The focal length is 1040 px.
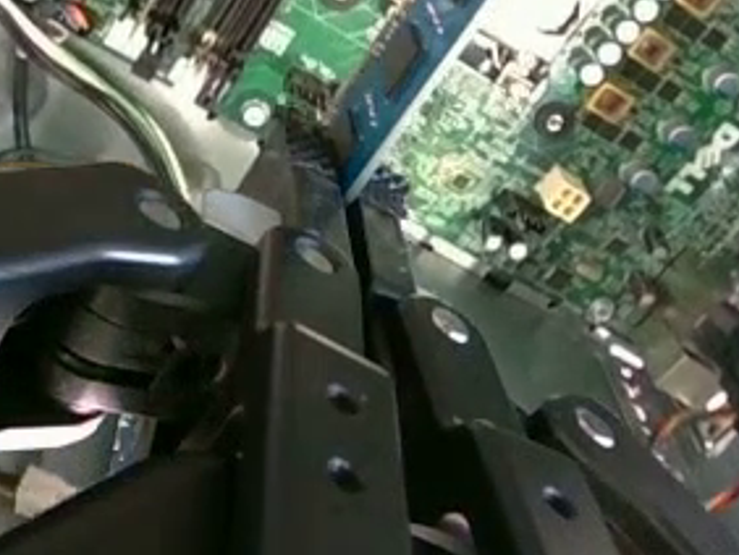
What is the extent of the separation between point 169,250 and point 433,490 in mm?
36

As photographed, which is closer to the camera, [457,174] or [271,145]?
[271,145]

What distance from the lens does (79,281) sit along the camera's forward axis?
9.9 cm

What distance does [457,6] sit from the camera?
153 millimetres

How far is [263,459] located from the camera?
0.081m

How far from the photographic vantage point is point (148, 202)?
4.44 inches

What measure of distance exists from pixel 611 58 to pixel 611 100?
0.014 m

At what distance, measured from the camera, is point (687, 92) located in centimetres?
31.0

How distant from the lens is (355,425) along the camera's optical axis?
91 millimetres

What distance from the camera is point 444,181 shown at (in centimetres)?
31.9

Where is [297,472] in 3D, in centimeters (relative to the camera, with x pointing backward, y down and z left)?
(-8.1, 1.5, 0.6)

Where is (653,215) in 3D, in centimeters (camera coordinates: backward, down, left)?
(-33.2, -1.9, -8.6)

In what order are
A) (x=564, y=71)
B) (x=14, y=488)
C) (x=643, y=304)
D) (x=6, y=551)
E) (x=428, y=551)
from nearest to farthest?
1. (x=6, y=551)
2. (x=428, y=551)
3. (x=14, y=488)
4. (x=564, y=71)
5. (x=643, y=304)

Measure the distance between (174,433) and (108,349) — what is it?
12mm

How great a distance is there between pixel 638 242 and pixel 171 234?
24.9cm

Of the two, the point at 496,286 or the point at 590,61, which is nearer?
the point at 590,61

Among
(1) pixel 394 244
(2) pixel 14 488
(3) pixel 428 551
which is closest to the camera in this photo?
(3) pixel 428 551

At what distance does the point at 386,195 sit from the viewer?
157mm

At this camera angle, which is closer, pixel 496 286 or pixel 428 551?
pixel 428 551

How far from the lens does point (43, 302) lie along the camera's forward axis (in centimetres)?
10.5

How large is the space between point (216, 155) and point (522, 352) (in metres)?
0.113

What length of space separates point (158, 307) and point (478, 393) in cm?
3.6

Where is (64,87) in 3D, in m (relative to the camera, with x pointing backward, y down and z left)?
(-0.301, -0.057, 0.091)
